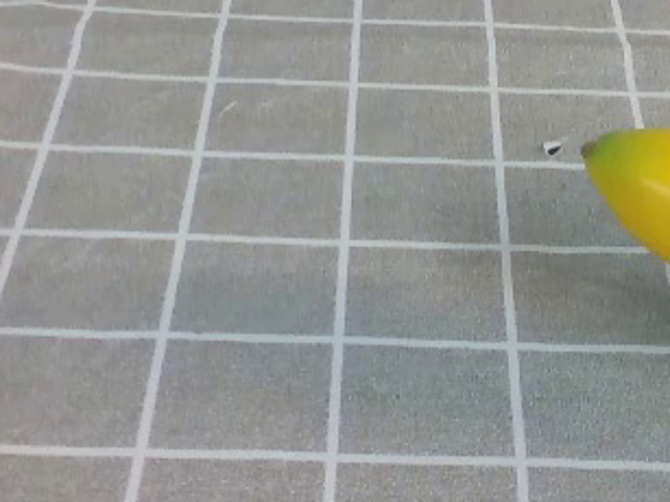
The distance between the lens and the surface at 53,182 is 412 mm.
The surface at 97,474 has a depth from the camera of 335 mm.
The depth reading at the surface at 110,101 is 441 mm.
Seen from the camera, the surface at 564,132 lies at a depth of 434 mm.
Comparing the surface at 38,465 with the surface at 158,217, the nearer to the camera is the surface at 38,465.
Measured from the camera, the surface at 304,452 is 340 mm away.
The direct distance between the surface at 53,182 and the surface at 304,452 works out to 129 mm.
